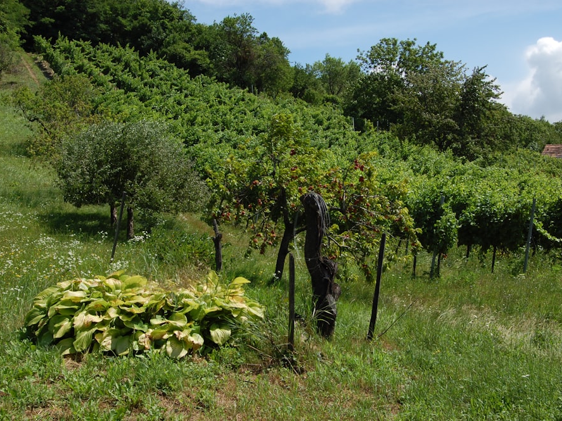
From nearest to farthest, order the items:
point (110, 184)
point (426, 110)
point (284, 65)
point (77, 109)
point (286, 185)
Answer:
point (286, 185) < point (110, 184) < point (77, 109) < point (426, 110) < point (284, 65)

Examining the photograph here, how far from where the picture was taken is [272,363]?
5.07m

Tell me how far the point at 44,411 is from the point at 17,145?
19130mm

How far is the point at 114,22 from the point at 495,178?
155 feet

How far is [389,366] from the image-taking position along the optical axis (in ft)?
16.6

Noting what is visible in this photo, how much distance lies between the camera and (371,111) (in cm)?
4514

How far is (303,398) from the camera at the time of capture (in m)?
4.43

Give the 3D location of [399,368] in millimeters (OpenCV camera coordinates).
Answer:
(1201, 1606, 5034)

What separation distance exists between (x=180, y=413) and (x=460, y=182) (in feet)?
44.7

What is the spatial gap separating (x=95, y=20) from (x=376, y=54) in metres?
29.8

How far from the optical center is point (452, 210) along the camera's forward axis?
40.5 feet

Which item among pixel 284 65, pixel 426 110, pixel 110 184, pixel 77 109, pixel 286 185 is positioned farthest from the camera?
pixel 284 65

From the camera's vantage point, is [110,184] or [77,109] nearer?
[110,184]

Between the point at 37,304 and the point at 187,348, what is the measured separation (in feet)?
5.81

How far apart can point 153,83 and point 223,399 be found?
1366 inches

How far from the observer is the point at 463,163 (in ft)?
91.9

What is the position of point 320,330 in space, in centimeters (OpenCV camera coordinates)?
(45, 137, 565)

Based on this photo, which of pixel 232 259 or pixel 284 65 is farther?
pixel 284 65

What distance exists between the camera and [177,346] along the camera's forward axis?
5.06 m

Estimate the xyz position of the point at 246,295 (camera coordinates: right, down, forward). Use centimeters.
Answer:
(-47, 116, 671)

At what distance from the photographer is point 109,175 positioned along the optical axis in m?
11.2

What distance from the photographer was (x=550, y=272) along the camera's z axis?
425 inches

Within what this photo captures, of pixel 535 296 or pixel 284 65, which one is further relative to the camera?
pixel 284 65
